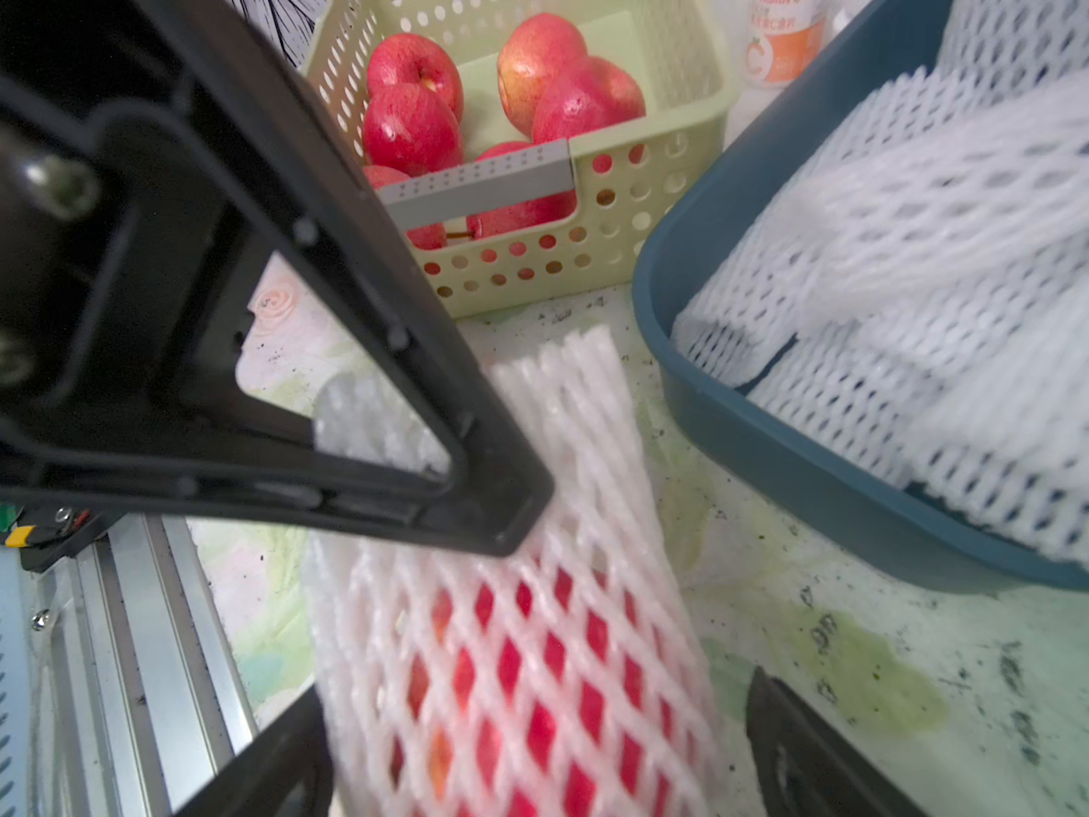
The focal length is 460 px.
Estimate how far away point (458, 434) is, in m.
0.069
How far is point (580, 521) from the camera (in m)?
0.079
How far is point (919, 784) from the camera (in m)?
0.136
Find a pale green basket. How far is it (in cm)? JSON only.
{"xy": [686, 59], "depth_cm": 21.6}
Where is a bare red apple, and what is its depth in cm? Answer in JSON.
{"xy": [409, 128], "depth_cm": 26.5}
